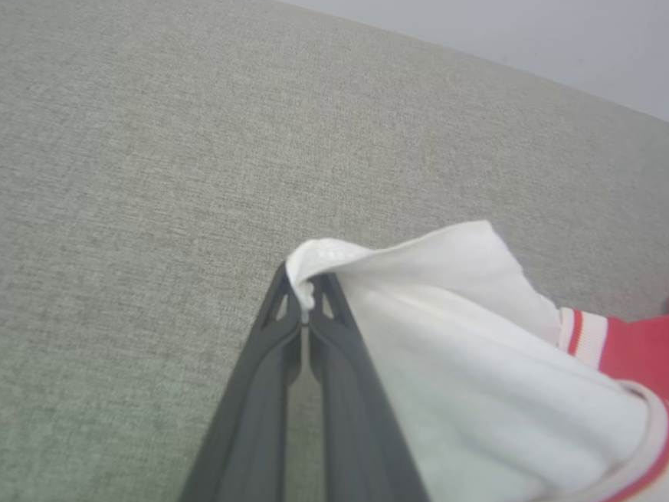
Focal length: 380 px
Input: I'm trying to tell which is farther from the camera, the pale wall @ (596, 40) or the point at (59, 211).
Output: the pale wall @ (596, 40)
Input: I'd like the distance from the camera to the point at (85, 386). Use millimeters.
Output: around 113 millimeters
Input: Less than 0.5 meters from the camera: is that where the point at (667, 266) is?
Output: yes
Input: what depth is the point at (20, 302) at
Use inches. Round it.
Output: around 5 inches
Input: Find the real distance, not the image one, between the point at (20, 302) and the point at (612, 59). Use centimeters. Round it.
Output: around 75 centimeters
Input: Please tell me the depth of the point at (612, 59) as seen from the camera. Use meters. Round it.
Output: around 0.56 meters
